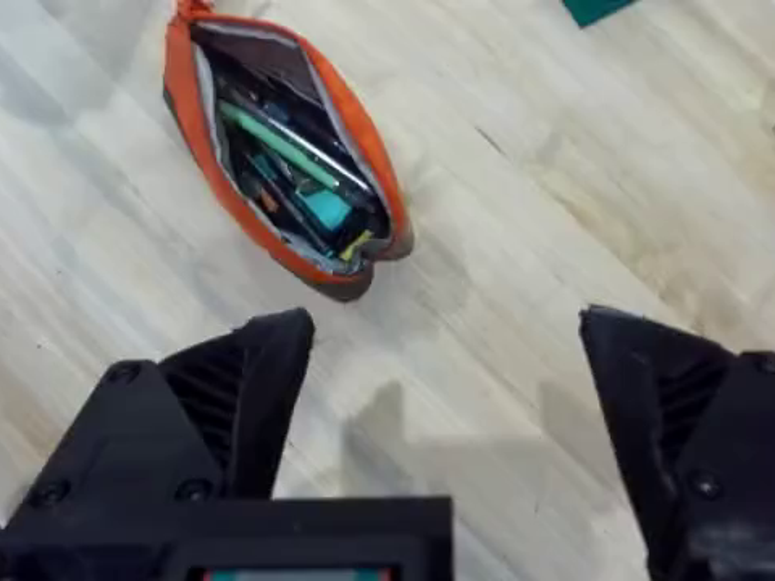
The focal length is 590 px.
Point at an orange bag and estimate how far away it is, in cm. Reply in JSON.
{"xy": [218, 42], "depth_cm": 39.6}
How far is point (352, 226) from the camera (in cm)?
43.3
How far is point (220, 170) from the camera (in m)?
0.386
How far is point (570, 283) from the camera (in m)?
0.457
